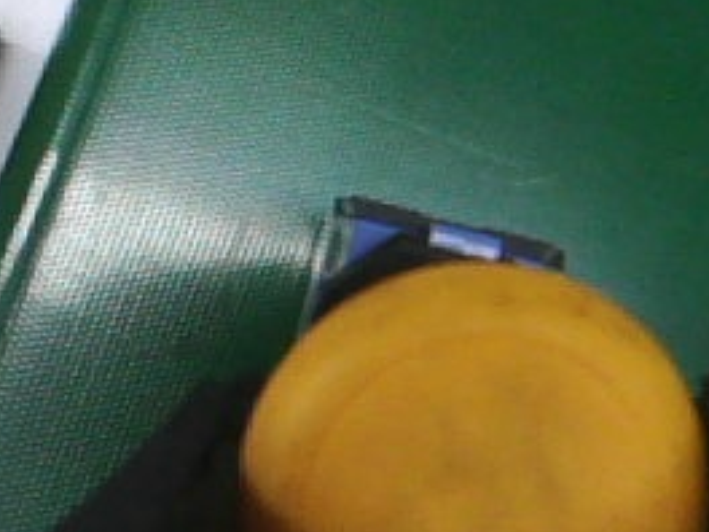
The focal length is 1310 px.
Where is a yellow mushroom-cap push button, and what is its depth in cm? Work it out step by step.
Position in the image: (476, 458)
Opposite edges: (245, 505), (704, 505)
Apparent span = 704 - 245 = 459 px
Real span ≈ 3.8 cm
Depth = focal length * real span / apparent span = 1310 * 3.8 / 459 = 10.8 cm
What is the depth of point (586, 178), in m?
0.206
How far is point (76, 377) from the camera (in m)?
0.190
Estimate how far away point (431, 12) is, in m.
0.205
